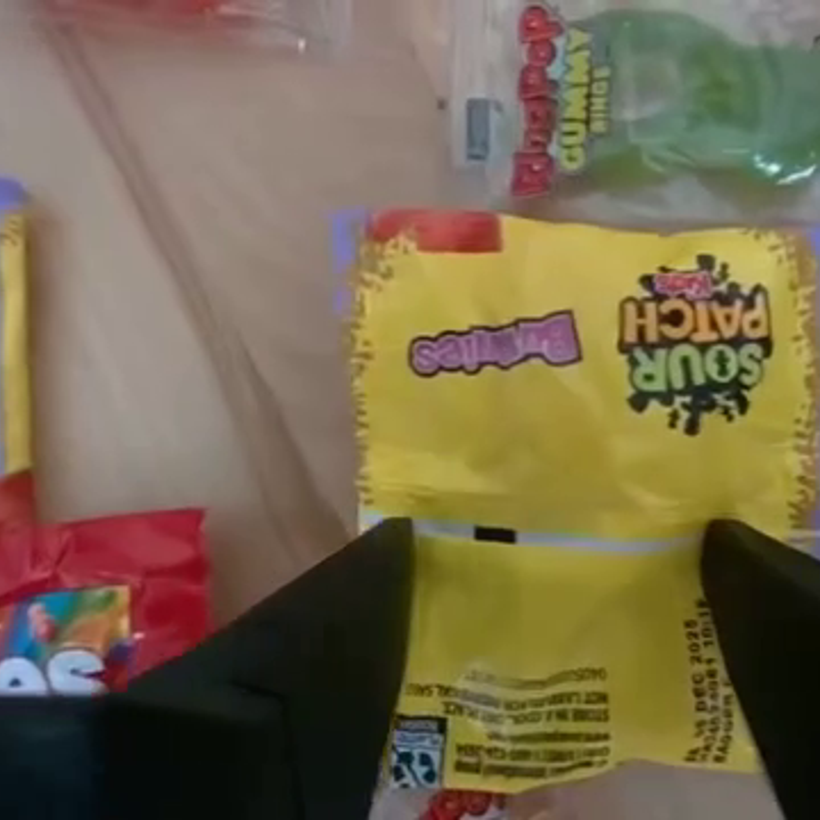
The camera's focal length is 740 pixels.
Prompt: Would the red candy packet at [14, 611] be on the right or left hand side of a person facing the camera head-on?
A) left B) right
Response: B)

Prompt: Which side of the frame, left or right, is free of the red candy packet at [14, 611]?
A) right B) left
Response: A)

